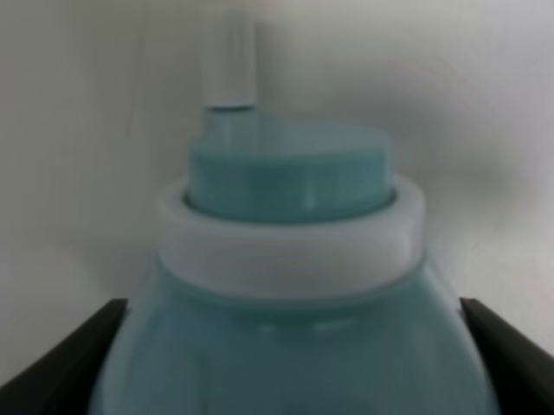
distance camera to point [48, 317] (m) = 0.162
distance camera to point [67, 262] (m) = 0.154
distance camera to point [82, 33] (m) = 0.133
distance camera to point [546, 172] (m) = 0.126
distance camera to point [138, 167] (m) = 0.142
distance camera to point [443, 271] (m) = 0.138
